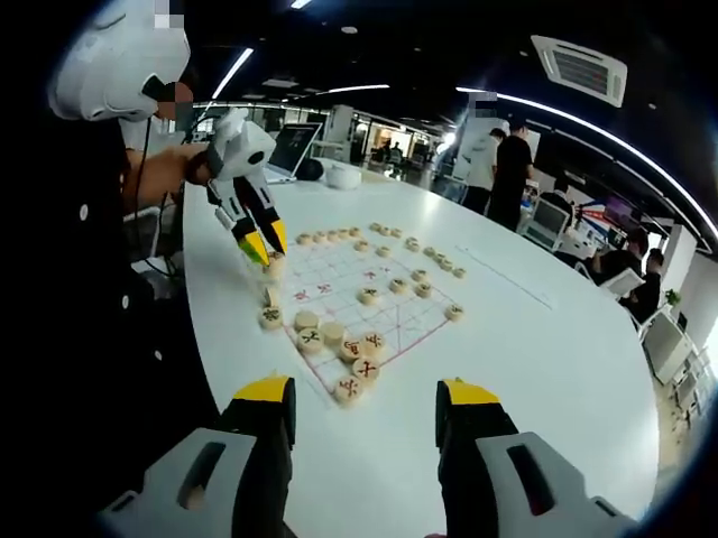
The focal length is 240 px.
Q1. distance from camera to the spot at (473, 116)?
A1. approx. 3787 mm

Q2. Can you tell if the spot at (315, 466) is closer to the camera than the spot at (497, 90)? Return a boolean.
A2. true

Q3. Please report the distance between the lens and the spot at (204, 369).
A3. approx. 173 mm

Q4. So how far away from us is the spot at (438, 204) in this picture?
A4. approx. 995 mm

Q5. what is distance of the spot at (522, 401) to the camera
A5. approx. 202 mm

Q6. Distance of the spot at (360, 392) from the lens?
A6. approx. 188 mm

